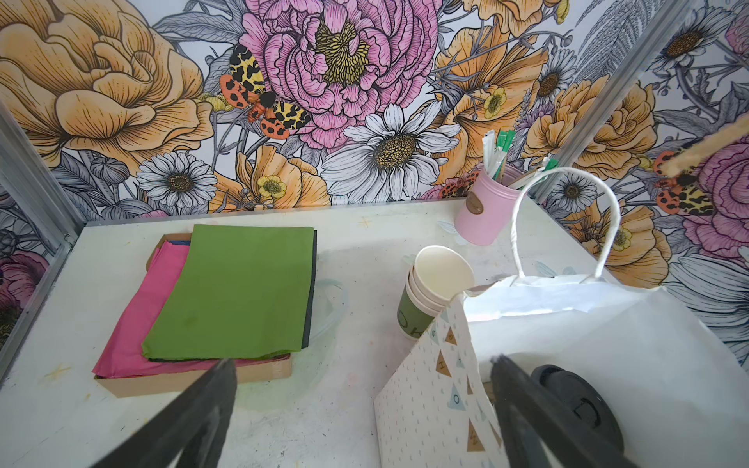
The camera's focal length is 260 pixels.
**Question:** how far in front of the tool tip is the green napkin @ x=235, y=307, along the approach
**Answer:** roughly 223 mm

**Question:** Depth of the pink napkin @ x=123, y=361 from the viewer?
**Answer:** roughly 305 mm

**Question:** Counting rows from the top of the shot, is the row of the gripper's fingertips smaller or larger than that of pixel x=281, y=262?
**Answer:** larger

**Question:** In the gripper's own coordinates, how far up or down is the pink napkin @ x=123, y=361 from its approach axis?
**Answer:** 182 mm down

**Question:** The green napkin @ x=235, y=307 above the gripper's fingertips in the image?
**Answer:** yep

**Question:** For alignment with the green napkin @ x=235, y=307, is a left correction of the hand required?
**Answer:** yep

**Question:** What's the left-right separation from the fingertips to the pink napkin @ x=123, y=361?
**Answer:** 278 mm to the left

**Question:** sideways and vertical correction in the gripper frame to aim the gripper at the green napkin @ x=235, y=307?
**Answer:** 179 mm to the left and 175 mm down

